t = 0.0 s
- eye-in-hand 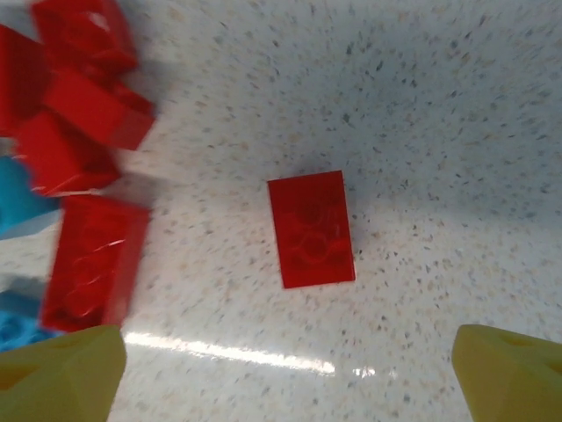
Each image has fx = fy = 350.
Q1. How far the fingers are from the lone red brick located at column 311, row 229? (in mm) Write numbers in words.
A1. sixty-three millimetres

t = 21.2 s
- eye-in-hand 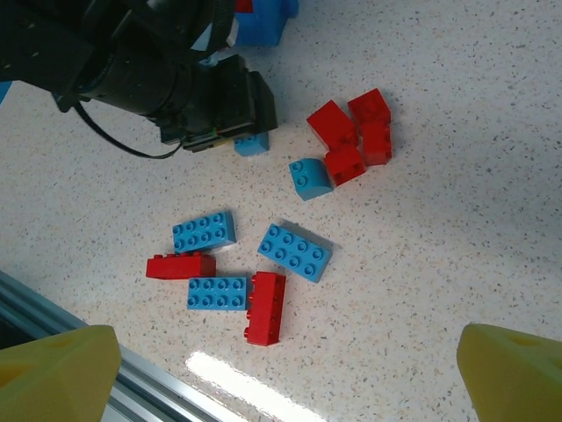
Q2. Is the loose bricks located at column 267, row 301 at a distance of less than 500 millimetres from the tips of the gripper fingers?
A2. yes

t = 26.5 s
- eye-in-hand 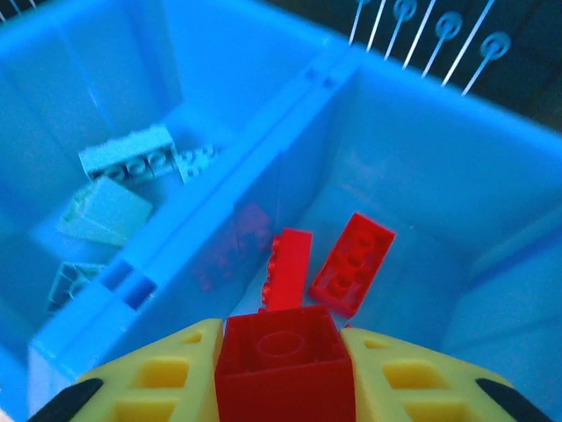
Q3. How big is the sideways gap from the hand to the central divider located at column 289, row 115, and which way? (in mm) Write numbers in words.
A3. two millimetres right

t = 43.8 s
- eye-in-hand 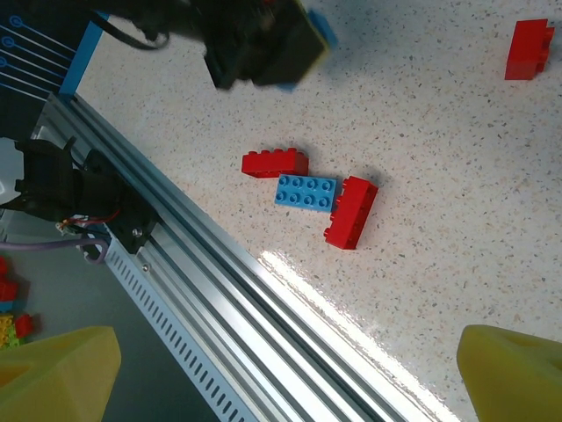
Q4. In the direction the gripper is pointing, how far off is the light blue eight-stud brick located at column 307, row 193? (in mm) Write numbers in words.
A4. two hundred forty-five millimetres

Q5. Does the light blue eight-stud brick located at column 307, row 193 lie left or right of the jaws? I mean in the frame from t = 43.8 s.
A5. right

